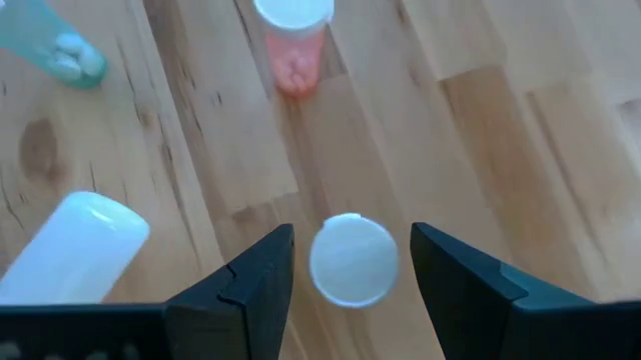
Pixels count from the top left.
Prompt: Would you agree or disagree that, from the camera's view, the teal bottle @ (45, 40) is not on the gripper's right?
Response: Agree

Prompt: For someone standing opposite the camera and facing it, is the orange bottle @ (293, 40) to their right or left of the teal bottle @ (45, 40)?
Response: Left

